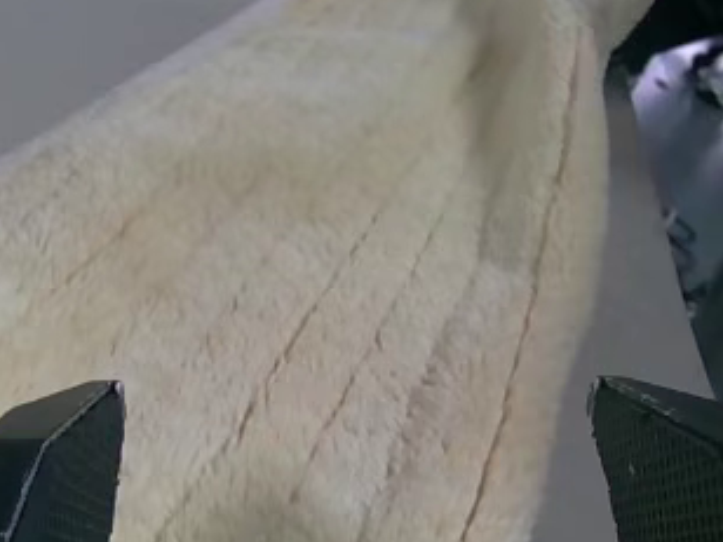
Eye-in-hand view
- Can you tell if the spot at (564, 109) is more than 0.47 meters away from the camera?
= no
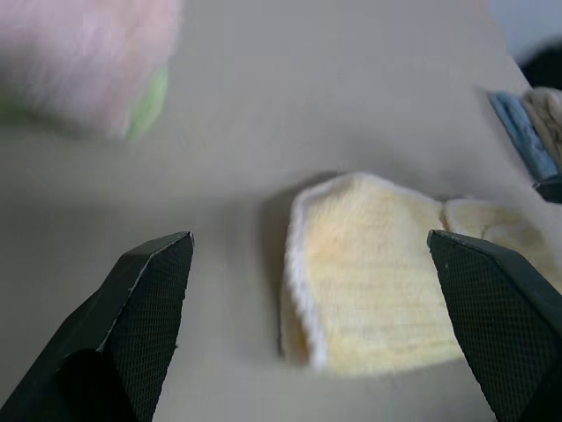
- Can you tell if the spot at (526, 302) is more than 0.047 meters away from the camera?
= yes
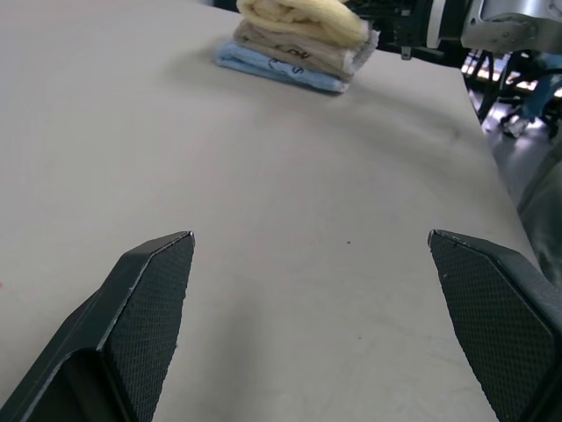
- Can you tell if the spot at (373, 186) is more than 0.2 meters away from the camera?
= yes
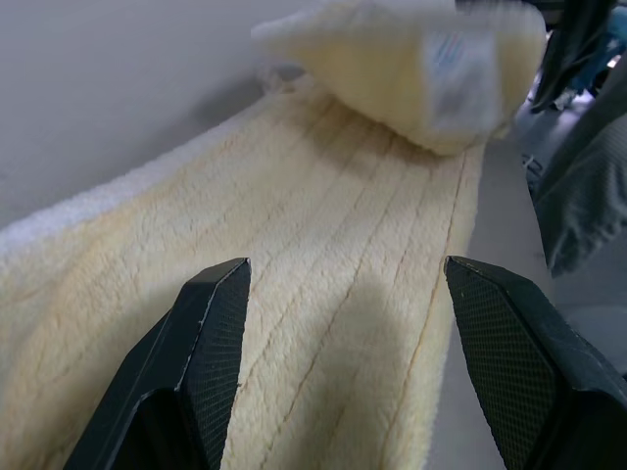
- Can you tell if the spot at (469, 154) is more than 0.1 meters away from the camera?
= yes
